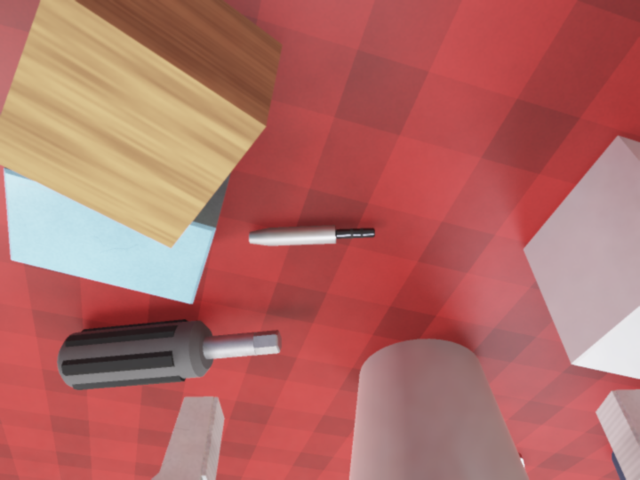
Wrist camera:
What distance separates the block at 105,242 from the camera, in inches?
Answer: 5.6
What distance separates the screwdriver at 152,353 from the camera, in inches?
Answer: 7.7
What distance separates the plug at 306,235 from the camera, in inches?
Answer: 6.7
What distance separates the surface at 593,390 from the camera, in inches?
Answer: 9.7
